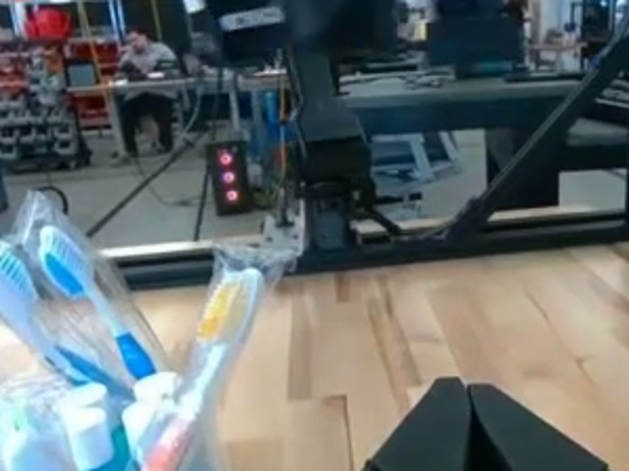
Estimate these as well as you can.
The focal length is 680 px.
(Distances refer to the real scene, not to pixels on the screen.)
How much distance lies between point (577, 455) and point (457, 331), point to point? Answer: I get 0.494 m.
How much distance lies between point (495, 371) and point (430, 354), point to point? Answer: I get 0.058 m.
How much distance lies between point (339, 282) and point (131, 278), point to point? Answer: I get 0.222 m.
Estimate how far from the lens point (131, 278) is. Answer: 0.745 m or so.
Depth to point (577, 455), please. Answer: That's 0.073 m.
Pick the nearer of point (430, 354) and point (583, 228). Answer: Looks like point (430, 354).
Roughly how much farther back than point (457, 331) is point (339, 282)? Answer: It's 0.143 m deeper.
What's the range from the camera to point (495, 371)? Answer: 0.485 m, roughly.
